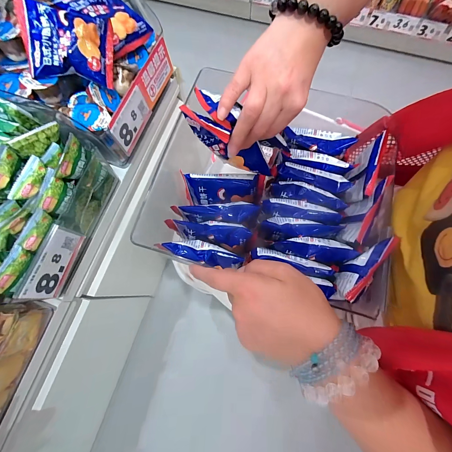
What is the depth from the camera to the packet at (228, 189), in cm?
33.4
